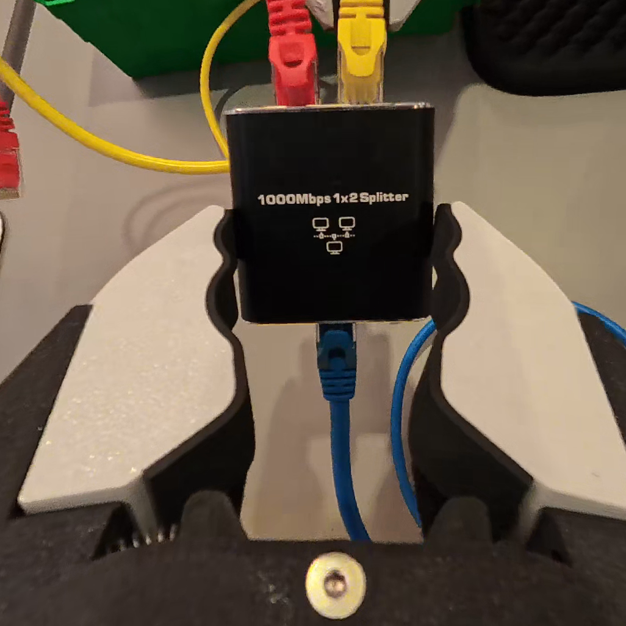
The black switch box at <332, 212> is at a depth of 4.8 in.
Seen from the camera, the surface at <225, 357> lies at a depth of 3.2 in.
Given the surface at <335, 324> and the surface at <569, 443>, the farther one from the lens is the surface at <335, 324>.
Looking through the camera, the surface at <571, 440> is about 2.7 in away.
